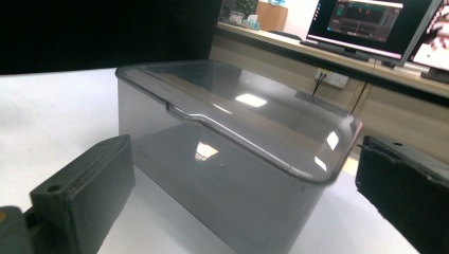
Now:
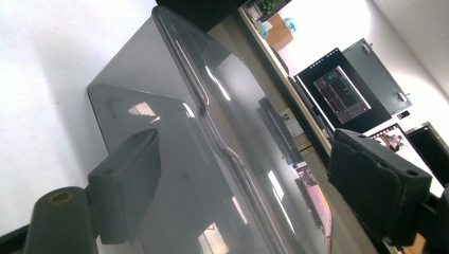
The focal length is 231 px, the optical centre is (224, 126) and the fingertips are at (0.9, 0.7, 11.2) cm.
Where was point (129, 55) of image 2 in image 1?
[129, 111]
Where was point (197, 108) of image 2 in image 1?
[165, 107]
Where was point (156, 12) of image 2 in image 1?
[118, 74]
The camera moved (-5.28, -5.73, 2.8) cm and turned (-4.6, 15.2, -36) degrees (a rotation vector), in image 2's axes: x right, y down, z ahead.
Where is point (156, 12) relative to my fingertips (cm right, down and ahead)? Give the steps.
In image 1: (118, 74)
Lens distortion: small
Corrected for the turn = (118, 74) rotated by (4.6, -15.2, 36) degrees = (102, -38)
Shift in x = 102 - 156 = -54 px
Pixels from centre = 102 - 224 = -122 px
Depth = (focal length * move right - pixels from centre * move ahead) / shift = (231 * (-5.28) - (-122) * 2.8) / (-54) = (-1219.68 - (-341.6)) / (-54) = -878.08 / (-54) = 16.3 cm
Right of the camera ≈ -4.8 cm
Down from the camera ≈ -8.2 cm
From the fingertips = (right, down, depth) - fingertips = (-4.8, -8.2, 16.3) - (0.9, 0.7, 11.2) = (-5.7, -8.9, 5.1) cm
Between the fingers? no
